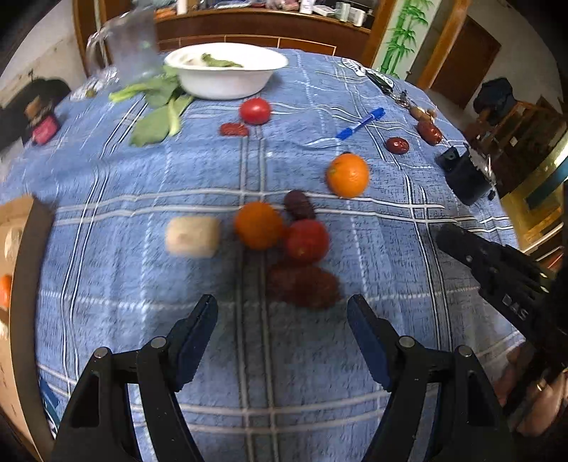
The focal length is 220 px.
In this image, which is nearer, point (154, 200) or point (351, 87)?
point (154, 200)

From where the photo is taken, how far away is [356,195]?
165mm

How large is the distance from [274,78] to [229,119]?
0.438 ft

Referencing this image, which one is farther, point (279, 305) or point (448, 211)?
point (448, 211)

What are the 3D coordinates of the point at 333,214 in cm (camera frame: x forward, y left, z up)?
(16.9, -4.0, 2.0)

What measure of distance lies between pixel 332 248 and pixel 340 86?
0.939 ft

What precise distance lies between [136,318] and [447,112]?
4107 millimetres

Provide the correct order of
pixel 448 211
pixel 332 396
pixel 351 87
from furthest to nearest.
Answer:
pixel 351 87 → pixel 448 211 → pixel 332 396

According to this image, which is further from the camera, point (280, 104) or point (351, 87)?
point (351, 87)

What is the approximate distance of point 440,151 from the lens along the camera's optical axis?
24.6cm

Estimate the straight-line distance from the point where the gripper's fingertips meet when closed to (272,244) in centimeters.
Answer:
3.2

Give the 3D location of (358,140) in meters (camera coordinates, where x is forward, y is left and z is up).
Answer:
(0.218, -0.085, 0.111)

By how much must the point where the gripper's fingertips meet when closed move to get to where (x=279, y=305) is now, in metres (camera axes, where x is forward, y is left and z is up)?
(0.002, 0.002, -0.007)

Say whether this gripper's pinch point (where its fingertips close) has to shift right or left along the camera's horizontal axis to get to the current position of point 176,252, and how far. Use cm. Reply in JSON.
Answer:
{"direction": "left", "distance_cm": 6.4}

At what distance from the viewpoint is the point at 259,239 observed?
0.420 feet

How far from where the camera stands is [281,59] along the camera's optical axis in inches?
8.29

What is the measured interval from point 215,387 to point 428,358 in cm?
11.4

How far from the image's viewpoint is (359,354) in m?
0.123

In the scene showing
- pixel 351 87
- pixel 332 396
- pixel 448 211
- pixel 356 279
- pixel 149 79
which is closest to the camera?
pixel 332 396

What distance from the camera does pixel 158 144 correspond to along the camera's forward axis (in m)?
0.163

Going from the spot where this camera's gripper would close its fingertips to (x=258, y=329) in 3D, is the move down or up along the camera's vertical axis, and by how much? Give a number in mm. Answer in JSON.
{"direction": "down", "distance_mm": 20}

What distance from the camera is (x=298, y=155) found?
0.188 metres

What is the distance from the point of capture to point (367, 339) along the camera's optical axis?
0.081 metres

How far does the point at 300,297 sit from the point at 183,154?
15.6cm

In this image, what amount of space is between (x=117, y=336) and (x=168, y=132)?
0.636 ft

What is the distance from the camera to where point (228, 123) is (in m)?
0.195

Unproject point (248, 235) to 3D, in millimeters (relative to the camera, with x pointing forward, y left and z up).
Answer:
(128, 20, 2)
